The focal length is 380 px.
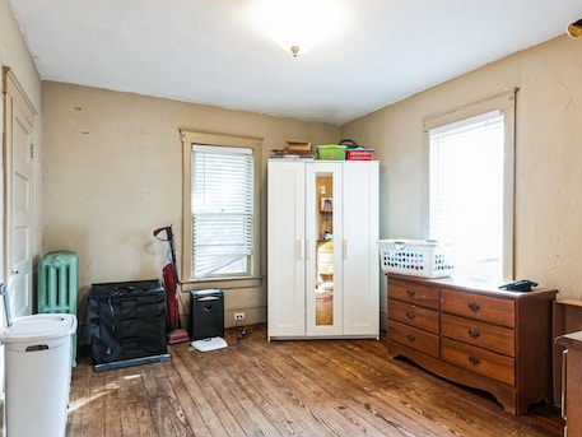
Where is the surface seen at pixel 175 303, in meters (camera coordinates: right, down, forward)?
(-1.16, 0.86, 3.83)

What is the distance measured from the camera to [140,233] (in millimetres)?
3931

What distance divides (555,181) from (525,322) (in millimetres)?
1015

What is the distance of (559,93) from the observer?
256 cm

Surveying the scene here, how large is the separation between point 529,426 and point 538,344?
1.68 ft

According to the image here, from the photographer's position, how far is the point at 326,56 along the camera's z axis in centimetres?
297

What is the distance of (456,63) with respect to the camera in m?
3.03

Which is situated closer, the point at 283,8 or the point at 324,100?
the point at 283,8

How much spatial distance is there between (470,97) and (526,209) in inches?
42.6

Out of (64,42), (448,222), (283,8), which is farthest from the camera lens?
(448,222)

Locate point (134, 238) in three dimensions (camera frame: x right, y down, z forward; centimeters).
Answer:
(-159, 21, 390)

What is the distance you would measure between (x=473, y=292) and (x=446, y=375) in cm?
71

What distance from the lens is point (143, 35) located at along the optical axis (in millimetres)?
2692

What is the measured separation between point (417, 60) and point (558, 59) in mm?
966

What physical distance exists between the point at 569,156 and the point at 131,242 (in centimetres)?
384

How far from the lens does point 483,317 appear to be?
2.59 metres

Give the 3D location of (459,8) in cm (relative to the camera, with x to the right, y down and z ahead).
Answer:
(102, -127, 226)

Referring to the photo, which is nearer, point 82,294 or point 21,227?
point 21,227

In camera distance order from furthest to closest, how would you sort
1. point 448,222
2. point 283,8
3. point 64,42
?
1. point 448,222
2. point 64,42
3. point 283,8

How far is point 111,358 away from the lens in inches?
129

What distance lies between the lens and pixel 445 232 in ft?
11.3

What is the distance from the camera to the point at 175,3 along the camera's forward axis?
2.28 meters
